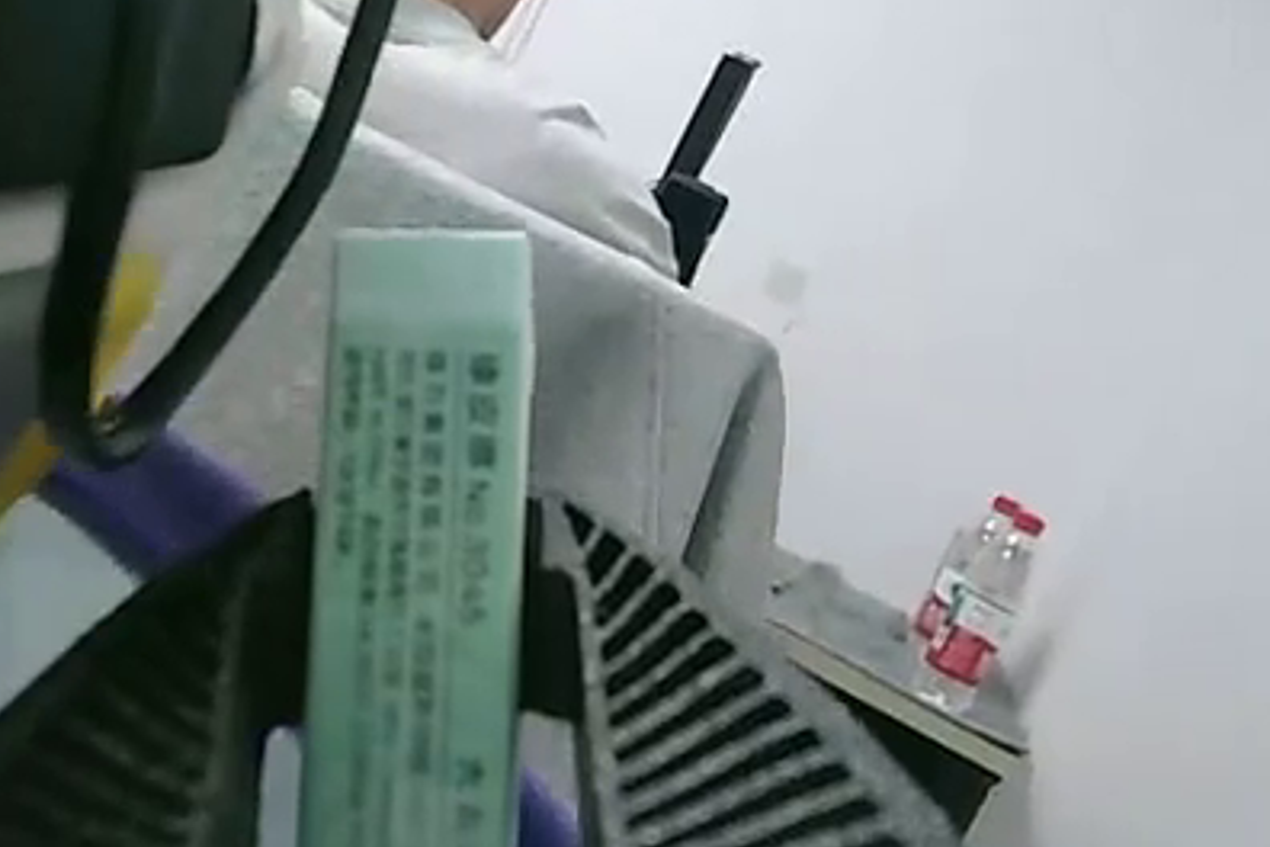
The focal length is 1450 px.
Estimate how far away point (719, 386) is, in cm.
58.9
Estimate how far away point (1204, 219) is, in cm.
200.7
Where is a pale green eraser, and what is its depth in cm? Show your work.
Location: (408, 819)
Edges: (311, 633), (516, 642)
Apparent size = sqrt((516 - 311)^2 + (642 - 633)^2) = 205 px
True size ≈ 1.7 cm
Depth = focal length * true size / apparent size = 1450 * 1.7 / 205 = 12.0 cm
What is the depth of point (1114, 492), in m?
1.976
